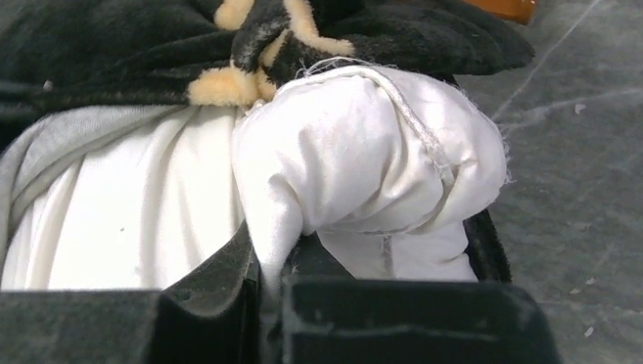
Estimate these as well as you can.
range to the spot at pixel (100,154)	0.183 metres
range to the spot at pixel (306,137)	0.108 metres
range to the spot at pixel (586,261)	0.361 metres
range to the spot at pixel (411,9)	0.157 metres
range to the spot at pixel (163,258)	0.156 metres
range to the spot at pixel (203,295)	0.074 metres
